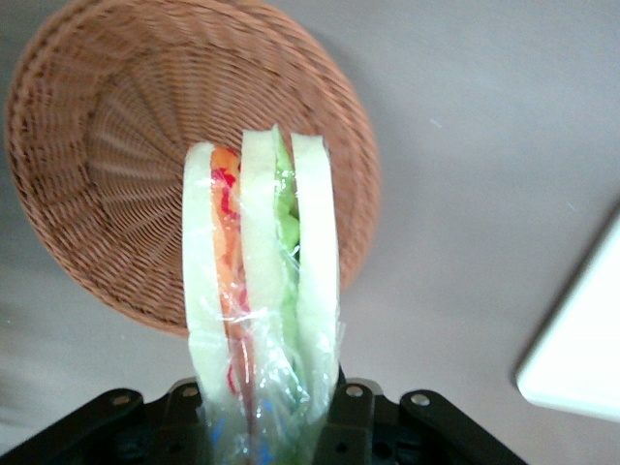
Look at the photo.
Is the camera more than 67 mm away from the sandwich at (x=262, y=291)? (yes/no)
yes
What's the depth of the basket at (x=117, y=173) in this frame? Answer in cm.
approximately 33.4 cm
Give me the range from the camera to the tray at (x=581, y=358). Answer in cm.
approximately 40.9 cm
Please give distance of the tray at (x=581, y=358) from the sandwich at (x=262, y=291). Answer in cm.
approximately 44.6 cm
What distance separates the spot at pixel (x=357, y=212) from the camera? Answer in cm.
approximately 29.4 cm
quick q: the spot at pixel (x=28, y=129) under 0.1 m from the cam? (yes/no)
no
